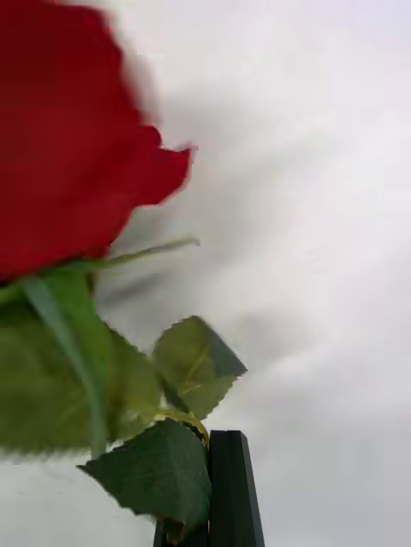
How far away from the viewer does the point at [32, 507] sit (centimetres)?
Depth: 14.9 cm.
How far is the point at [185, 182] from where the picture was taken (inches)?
Approximately 4.8 in.
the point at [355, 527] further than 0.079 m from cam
yes
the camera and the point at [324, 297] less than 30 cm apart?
yes
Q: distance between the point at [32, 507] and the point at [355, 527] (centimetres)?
Straight line: 14.0 cm.
